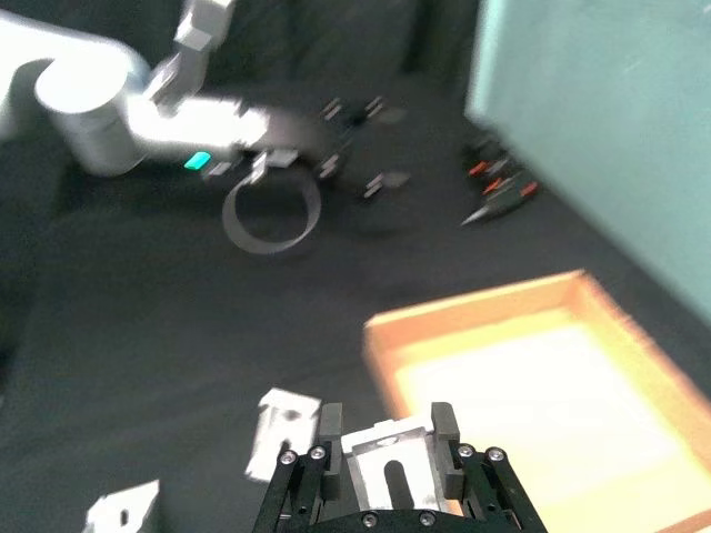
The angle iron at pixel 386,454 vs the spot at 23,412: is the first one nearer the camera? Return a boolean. true
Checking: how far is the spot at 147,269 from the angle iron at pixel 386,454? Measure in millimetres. It comes to 346 mm.
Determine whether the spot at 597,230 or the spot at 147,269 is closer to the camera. Closer: the spot at 147,269
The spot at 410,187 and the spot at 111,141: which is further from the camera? The spot at 410,187.
